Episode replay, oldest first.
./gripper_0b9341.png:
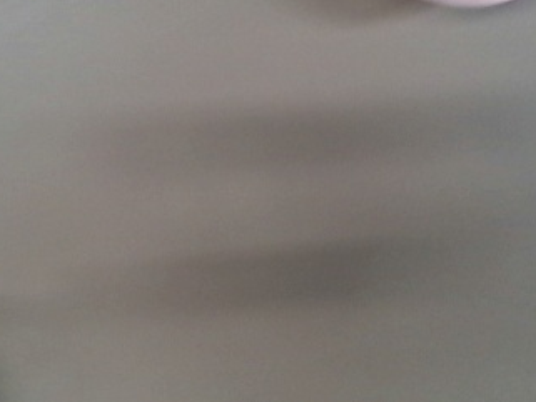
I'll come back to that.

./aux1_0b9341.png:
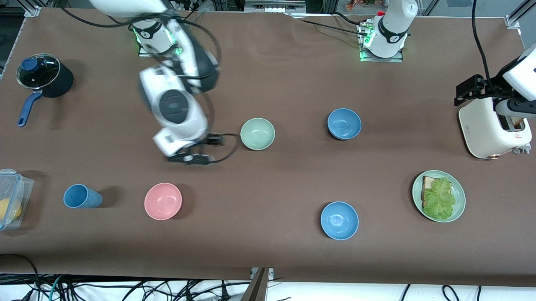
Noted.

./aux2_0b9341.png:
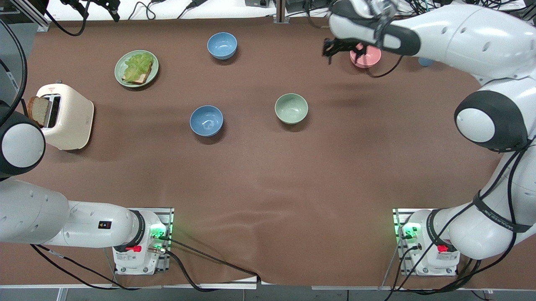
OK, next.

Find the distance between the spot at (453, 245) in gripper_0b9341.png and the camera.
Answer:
15.1 inches.
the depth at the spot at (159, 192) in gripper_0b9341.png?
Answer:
13.6 inches.
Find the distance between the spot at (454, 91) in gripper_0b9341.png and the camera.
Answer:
14.1 inches.
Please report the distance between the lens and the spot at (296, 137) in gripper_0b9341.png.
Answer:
13.8 inches.
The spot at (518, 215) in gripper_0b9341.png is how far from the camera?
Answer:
15.2 inches.
